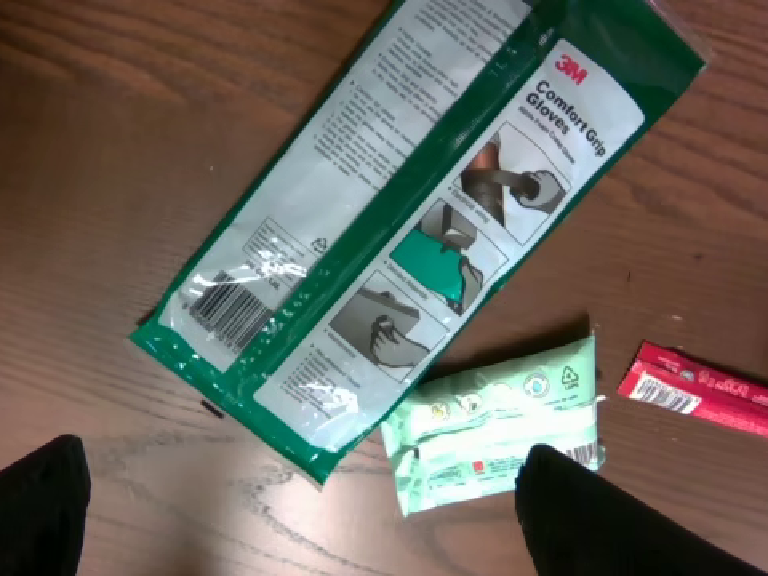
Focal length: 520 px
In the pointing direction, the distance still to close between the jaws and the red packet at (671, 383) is seventeen centimetres.
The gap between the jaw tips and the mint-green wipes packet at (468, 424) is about twenty-two centimetres.
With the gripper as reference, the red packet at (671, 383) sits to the right.
